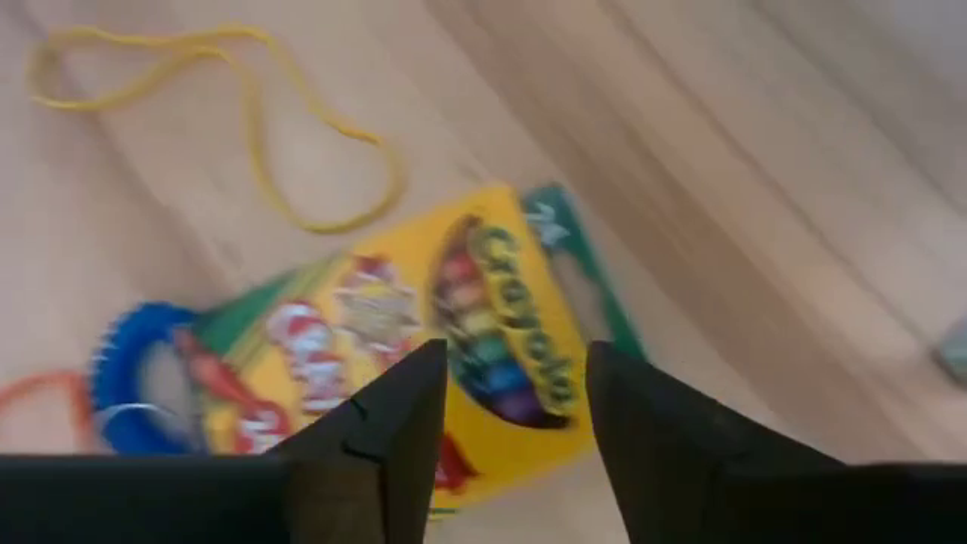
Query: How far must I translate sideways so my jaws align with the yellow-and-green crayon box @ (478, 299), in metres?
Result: 0.011 m left
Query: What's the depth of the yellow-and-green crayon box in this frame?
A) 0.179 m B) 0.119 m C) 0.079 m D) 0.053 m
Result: B) 0.119 m
